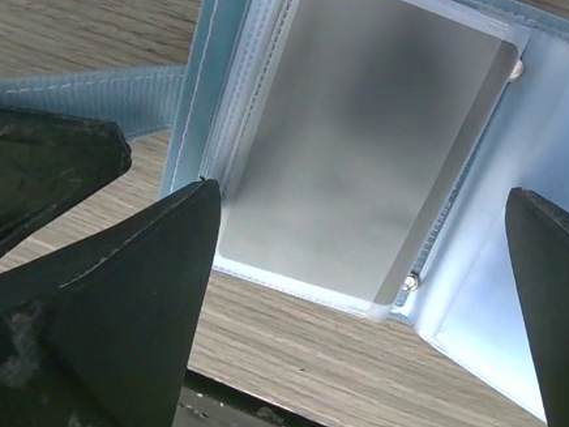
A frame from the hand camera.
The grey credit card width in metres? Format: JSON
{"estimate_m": 0.053}

